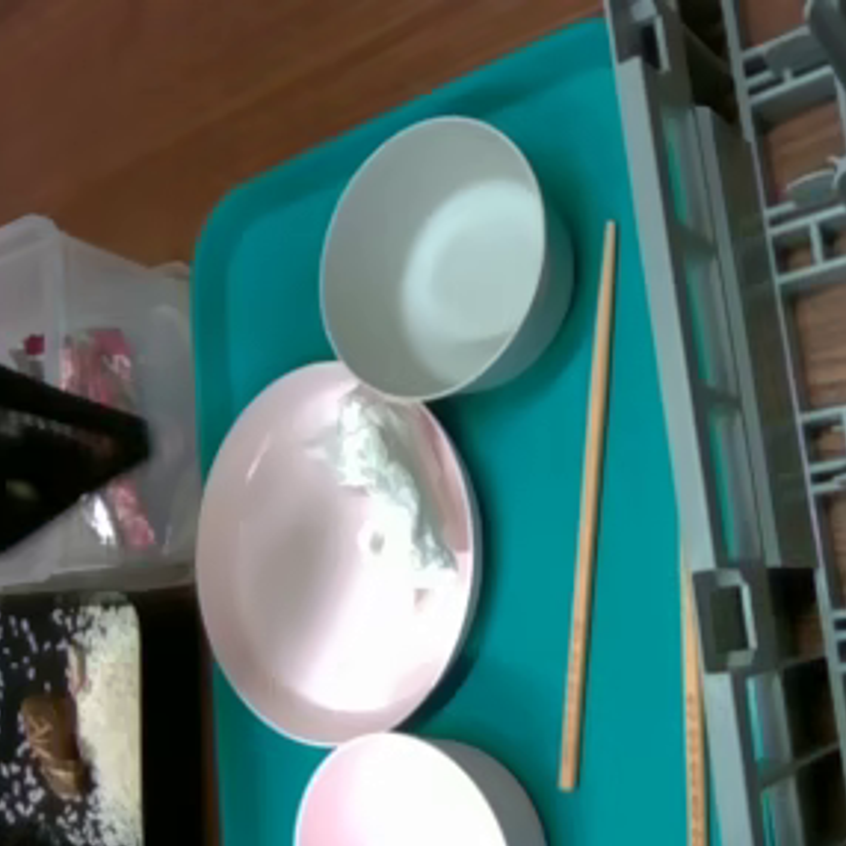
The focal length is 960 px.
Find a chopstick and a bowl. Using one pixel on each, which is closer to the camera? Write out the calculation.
Chopstick: pixel (607, 261), depth: about 40.4 cm
Bowl: pixel (445, 246), depth: about 44.7 cm
Compare the depths: 40.4 < 44.7
Answer: chopstick
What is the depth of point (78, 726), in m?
0.603
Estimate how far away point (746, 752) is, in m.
0.269
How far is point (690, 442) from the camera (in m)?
0.279
